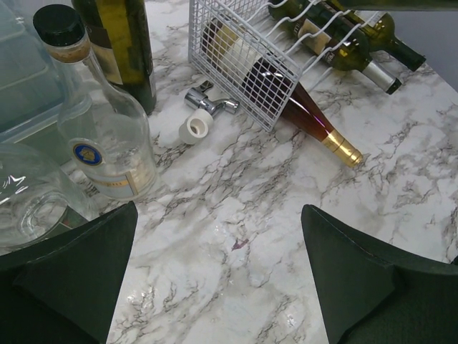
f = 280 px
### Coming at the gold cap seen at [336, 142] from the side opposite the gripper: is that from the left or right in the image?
Right.

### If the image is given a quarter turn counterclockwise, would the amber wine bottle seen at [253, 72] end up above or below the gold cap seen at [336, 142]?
Below.

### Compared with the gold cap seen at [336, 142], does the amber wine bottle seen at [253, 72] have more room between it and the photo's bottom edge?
Yes.

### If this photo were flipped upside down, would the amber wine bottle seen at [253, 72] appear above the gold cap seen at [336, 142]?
No.

